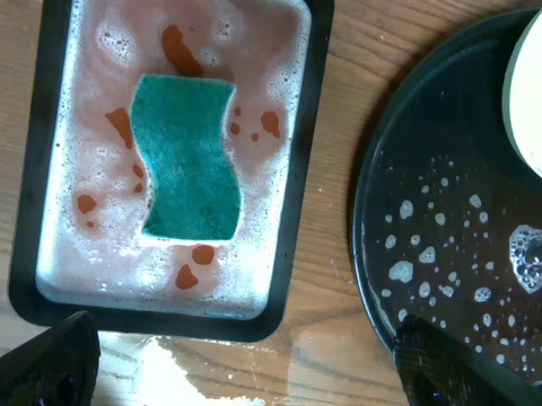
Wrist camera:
- To head to the sponge at (178, 103), should the rectangular tray at (43, 311) move down or up in the image?
- up
- Would the gripper be moving toward the sponge at (178, 103) if it shifted to the right? True or false?
- false
- Looking across the image horizontally, which side of the gripper fingers is the rectangular tray at (43, 311) on?
- left
